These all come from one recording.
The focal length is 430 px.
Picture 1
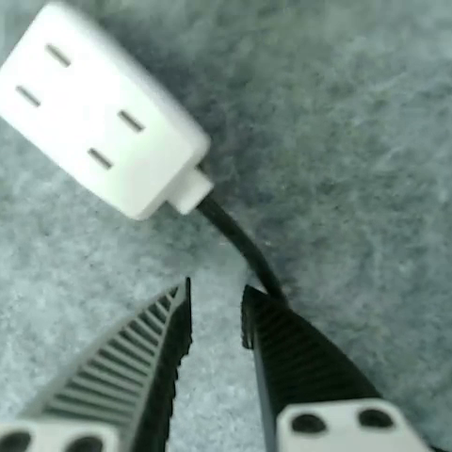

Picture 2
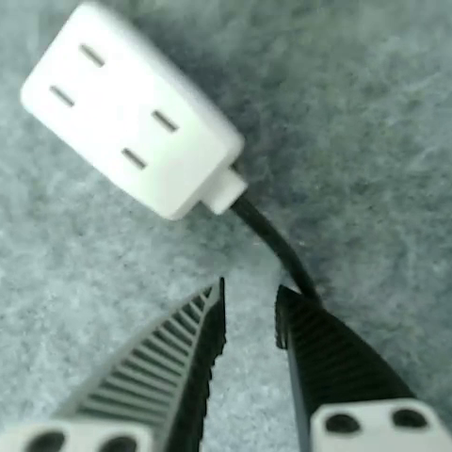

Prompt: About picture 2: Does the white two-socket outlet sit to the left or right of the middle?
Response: Left

